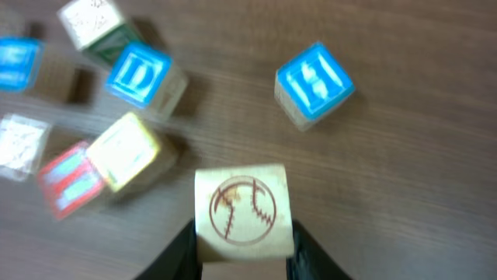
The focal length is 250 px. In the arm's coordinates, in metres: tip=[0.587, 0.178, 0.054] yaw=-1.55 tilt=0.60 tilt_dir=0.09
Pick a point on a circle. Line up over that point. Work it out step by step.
Circle: at (247, 185)
Where the gripper would land: (245, 231)
Gap right in the image ≈ 0.000 m
Gap up in the image ≈ 0.017 m
Image right, in the arm's axes = (cos(yaw), sin(yaw)) = (cos(-1.55), sin(-1.55)) = (0.021, -1.000)
Image up, in the arm's axes = (-sin(yaw), cos(yaw)) = (1.000, 0.021)
Move = gap right × image right + gap up × image up = 0.000 × (0.021, -1.000) + 0.017 × (1.000, 0.021) = (0.017, 0.000) m
Goal = tip + move = (0.587, 0.178) + (0.017, 0.000) = (0.604, 0.178) m
Distance to move = √(0.017² + 0.000²) = 0.017 m
Lined up already (within 0.02 m)? 0.017 < 0.02, so yes
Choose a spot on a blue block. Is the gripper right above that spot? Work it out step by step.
Blue block: at (140, 69)
Where the gripper would land: (245, 231)
Gap right in the image ≈ -0.061 m
Gap up in the image ≈ 0.079 m
Image right, in the arm's axes = (cos(yaw), sin(yaw)) = (cos(-1.55), sin(-1.55)) = (0.021, -1.000)
Image up, in the arm's axes = (-sin(yaw), cos(yaw)) = (1.000, 0.021)
Move = gap right × image right + gap up × image up = -0.061 × (0.021, -1.000) + 0.079 × (1.000, 0.021) = (0.078, 0.063) m
Goal = tip + move = (0.587, 0.178) + (0.078, 0.063) = (0.665, 0.241) m
Distance to move = √(0.078² + 0.063²) = 0.100 m
Lined up (within 0.02 m)? 0.100 ≥ 0.02, so no
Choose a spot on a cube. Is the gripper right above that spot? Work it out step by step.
Cube: at (314, 86)
Where the gripper would land: (245, 231)
Gap right in the image ≈ 0.033 m
Gap up in the image ≈ 0.067 m
Image right, in the arm's axes = (cos(yaw), sin(yaw)) = (cos(-1.55), sin(-1.55)) = (0.021, -1.000)
Image up, in the arm's axes = (-sin(yaw), cos(yaw)) = (1.000, 0.021)
Move = gap right × image right + gap up × image up = 0.033 × (0.021, -1.000) + 0.067 × (1.000, 0.021) = (0.068, -0.032) m
Goal = tip + move = (0.587, 0.178) + (0.068, -0.032) = (0.655, 0.146) m
Distance to move = √(0.068² + (-0.032)²) = 0.075 m
Lined up (within 0.02 m)? 0.075 ≥ 0.02, so no
